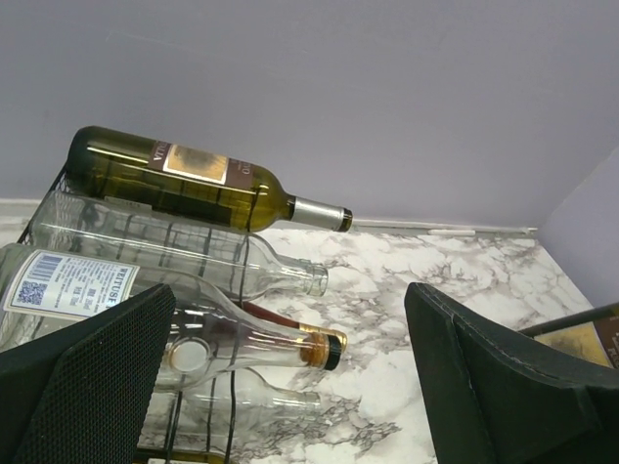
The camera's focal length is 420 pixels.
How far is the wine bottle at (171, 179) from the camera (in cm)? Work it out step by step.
True size ≈ 29.2 cm
Edge pixels: (67, 155), (351, 220)
Size in pixels = √((351 − 67)² + (220 − 155)²) = 291 px
Depth = focal length × true size ÷ size in pixels = 420 × 29.2 ÷ 291 = 42.1 cm
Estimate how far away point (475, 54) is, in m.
0.574
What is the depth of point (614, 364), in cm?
39.8
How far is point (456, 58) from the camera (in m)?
0.569
